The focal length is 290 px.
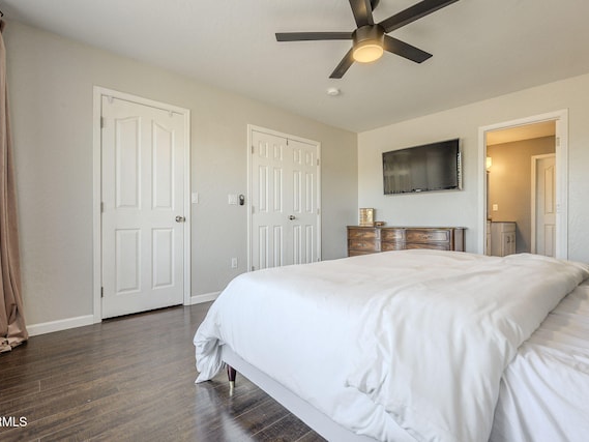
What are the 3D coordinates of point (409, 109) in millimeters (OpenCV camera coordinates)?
(1606, -1572, 4157)

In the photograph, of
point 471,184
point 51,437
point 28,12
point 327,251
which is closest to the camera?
point 51,437

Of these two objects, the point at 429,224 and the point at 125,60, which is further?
the point at 429,224

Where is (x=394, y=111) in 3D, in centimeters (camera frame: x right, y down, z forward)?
(143, -157, 423)

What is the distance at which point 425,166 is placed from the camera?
14.3 feet

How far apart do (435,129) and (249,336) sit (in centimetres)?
422

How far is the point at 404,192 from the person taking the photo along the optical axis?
458cm

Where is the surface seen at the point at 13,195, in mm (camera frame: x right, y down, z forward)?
(-2111, -194, 2101)

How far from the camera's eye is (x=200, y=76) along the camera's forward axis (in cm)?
314

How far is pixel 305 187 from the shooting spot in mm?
4452

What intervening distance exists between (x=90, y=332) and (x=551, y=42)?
15.3ft

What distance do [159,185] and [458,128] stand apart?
13.0ft

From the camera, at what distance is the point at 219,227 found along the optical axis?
11.3ft

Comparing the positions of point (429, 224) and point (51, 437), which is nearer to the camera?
point (51, 437)

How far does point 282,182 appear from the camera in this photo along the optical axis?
4.12 m

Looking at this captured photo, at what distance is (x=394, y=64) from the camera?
2.93 meters

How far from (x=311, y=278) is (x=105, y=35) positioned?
8.91 feet

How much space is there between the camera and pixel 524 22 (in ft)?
7.69

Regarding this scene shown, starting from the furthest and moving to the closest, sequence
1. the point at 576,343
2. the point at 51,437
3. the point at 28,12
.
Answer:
the point at 28,12
the point at 51,437
the point at 576,343

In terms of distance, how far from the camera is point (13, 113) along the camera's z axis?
219 cm

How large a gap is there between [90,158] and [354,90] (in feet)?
9.54

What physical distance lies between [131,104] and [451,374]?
3.26 m

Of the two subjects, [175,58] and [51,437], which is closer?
[51,437]
